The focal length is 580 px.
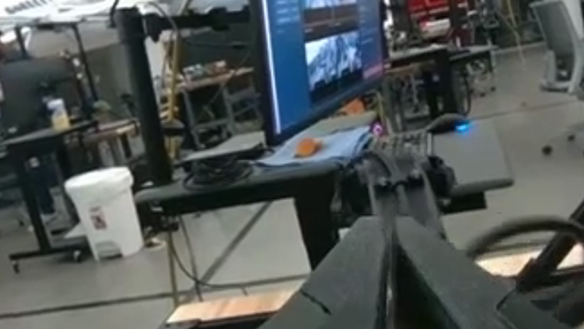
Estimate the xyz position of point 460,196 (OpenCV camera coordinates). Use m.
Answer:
(0.327, 0.062, 1.105)

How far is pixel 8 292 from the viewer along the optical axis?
3971 millimetres

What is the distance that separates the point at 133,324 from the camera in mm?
3084

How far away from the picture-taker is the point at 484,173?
1.154m

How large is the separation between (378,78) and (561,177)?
2.686m

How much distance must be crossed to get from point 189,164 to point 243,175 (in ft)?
0.657

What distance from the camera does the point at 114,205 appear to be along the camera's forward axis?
4126 millimetres

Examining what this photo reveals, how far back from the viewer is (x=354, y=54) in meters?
1.409

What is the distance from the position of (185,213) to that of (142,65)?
0.327 meters

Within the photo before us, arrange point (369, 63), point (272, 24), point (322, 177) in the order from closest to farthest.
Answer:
point (272, 24) < point (322, 177) < point (369, 63)

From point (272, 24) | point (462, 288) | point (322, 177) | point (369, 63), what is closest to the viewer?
point (462, 288)

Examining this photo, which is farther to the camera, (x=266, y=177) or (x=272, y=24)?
(x=266, y=177)

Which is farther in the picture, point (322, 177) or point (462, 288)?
point (322, 177)

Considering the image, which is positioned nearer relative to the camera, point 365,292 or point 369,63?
point 365,292

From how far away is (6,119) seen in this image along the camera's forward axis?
4.426 m

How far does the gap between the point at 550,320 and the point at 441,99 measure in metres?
4.504

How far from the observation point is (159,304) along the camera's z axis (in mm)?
3261

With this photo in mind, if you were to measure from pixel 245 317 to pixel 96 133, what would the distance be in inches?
156.59

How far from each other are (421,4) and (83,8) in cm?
295.4

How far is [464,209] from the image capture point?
3.685 ft

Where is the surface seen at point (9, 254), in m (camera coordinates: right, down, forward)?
(-2.250, 0.714, 4.855)

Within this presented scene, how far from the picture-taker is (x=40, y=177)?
14.901ft

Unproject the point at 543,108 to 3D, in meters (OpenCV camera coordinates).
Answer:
(2.259, -0.500, 5.048)
